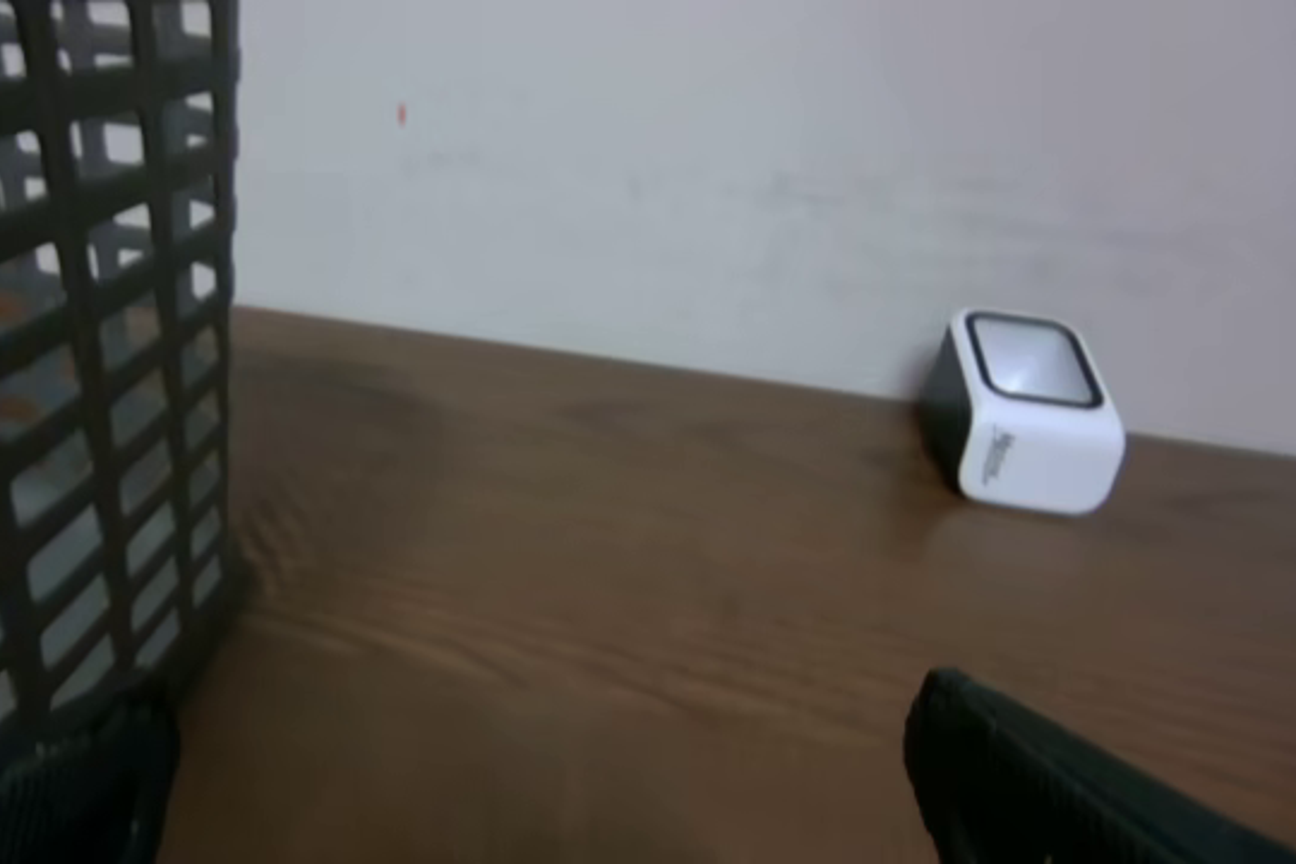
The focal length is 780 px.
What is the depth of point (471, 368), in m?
0.575
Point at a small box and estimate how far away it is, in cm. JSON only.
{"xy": [1018, 411], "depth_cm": 44.8}
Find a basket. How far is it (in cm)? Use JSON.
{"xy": [3, 133], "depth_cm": 14.5}
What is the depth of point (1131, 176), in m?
0.499
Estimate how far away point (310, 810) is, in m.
0.260
